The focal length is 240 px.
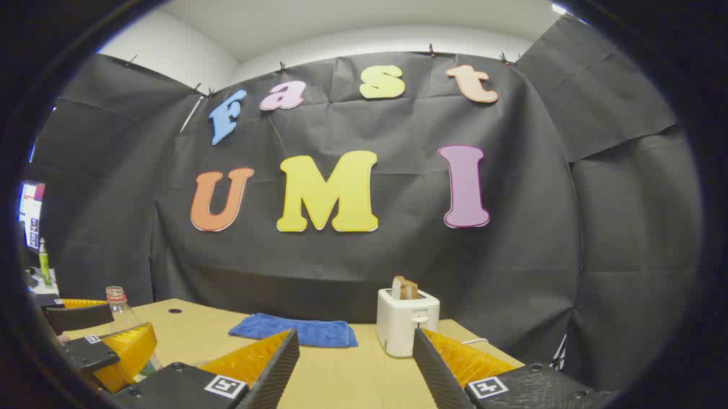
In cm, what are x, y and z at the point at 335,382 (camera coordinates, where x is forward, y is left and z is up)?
(31.0, 5.6, -38.9)

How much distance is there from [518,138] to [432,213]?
46.3 centimetres

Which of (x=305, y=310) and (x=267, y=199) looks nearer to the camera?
(x=305, y=310)

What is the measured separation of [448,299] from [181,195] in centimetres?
124.5

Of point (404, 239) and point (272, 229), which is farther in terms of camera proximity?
point (272, 229)

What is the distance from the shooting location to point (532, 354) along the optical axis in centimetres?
45.1

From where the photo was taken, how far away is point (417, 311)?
43.5cm

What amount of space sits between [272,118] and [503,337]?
4.403 ft

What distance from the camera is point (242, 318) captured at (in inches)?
24.26

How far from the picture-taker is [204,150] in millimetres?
919

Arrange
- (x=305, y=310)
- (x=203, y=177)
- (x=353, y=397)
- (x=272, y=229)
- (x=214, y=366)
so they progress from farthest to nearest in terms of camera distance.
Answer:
1. (x=203, y=177)
2. (x=272, y=229)
3. (x=305, y=310)
4. (x=353, y=397)
5. (x=214, y=366)

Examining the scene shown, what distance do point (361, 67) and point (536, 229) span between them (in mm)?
1083

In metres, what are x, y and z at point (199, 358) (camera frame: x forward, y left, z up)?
(0.295, 0.378, -0.378)

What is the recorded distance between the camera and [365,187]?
29.47 inches

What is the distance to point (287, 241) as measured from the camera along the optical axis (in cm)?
74.2

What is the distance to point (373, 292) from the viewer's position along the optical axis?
67.2 centimetres

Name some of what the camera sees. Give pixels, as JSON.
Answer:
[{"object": "bottle", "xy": [122, 316]}]

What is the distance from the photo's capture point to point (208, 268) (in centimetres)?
72.8
